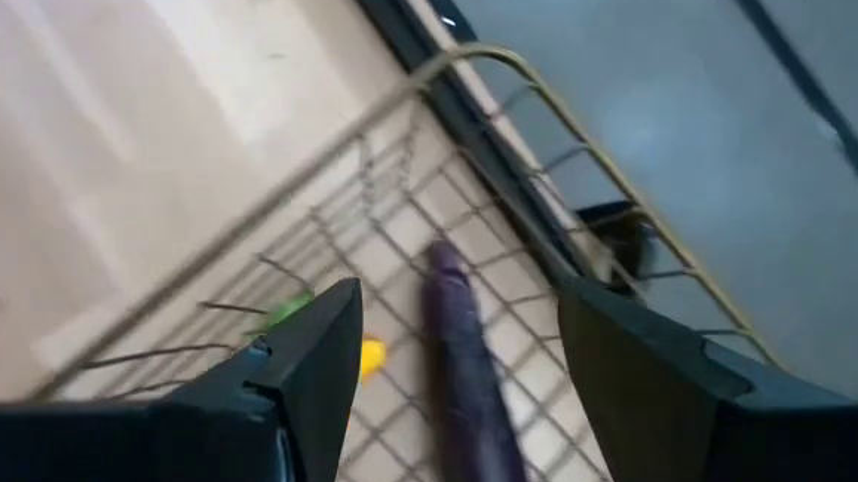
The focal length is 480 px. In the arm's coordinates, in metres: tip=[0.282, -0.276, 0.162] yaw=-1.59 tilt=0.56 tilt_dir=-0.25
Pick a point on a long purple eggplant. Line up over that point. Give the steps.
Long purple eggplant: at (480, 457)
Where the gripper would land: (382, 309)
Error right in the image: about 0.045 m
Error up in the image: about -0.070 m
Image right, in the arm's axes = (cos(yaw), sin(yaw)) = (cos(-1.59), sin(-1.59)) = (-0.019, -1.000)
Image up, in the arm's axes = (-sin(yaw), cos(yaw)) = (1.000, -0.019)
Move = error right * image right + error up * image up = 0.045 * (-0.019, -1.000) + (-0.070) * (1.000, -0.019) = (-0.071, -0.044) m
New position = tip + move = (0.282, -0.276) + (-0.071, -0.044) = (0.211, -0.320) m
Length of the move = sqrt((-0.071)^2 + (-0.044)^2) = 0.084 m
Lined up before moving (within 0.02 m)? 0.084 >= 0.02, so no
